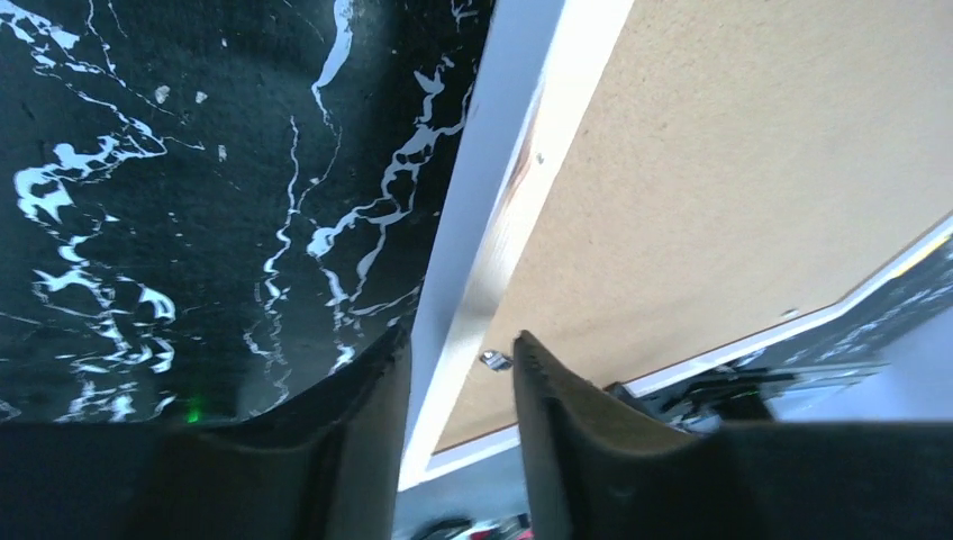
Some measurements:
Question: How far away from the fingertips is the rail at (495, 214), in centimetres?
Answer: Something like 4.9 centimetres.

